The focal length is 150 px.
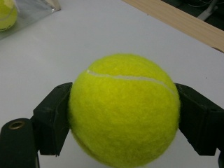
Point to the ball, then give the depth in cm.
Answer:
(123, 110), 6.9 cm

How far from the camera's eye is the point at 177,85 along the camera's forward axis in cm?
9.7

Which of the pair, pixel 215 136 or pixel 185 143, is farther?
pixel 185 143

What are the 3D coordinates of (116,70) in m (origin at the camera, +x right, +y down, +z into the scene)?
(0.002, -0.007, 0.076)

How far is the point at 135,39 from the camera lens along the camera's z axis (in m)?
0.267

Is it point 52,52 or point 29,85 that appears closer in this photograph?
point 29,85

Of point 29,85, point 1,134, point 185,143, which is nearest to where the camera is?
point 1,134

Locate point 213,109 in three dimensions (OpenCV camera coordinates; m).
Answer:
(0.046, 0.012, 0.070)

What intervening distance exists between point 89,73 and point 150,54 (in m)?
0.193

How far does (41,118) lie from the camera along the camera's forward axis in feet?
0.218

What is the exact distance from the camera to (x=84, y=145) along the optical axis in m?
0.080

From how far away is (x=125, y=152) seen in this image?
7.1 cm

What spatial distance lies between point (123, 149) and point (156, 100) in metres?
0.027

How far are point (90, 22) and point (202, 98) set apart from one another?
25.3 cm

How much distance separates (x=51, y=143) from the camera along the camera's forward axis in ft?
0.224

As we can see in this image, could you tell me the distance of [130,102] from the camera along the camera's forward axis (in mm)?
70

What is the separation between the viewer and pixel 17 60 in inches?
9.12

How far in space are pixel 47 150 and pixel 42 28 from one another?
0.845 ft
